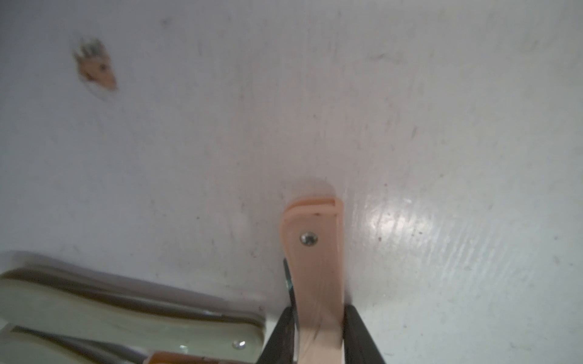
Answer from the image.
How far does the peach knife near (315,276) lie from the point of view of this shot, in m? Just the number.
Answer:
0.072
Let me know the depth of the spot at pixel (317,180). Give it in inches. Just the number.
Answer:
2.6
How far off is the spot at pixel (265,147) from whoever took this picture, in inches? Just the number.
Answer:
2.4
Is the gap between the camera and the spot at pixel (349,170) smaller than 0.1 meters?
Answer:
Yes
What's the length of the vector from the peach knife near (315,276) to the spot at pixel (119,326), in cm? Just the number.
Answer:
8.2
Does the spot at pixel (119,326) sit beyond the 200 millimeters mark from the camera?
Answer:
No
